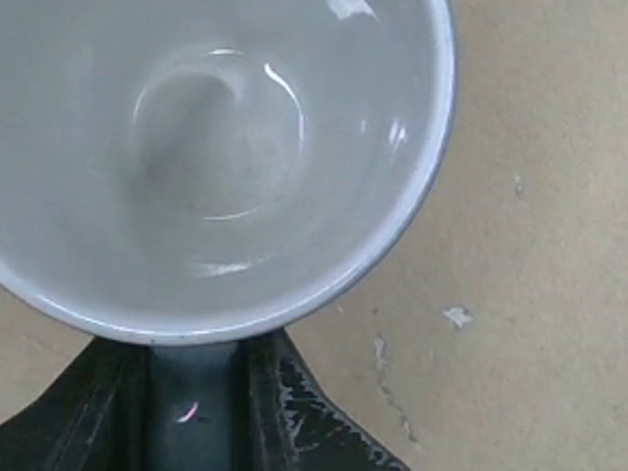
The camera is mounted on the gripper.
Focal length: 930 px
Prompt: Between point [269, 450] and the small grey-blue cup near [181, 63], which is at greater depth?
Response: The small grey-blue cup near [181, 63].

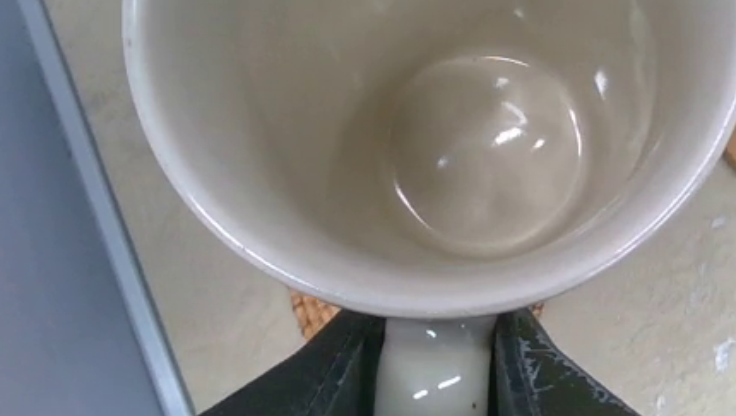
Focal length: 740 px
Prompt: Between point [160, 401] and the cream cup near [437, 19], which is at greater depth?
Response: Point [160, 401].

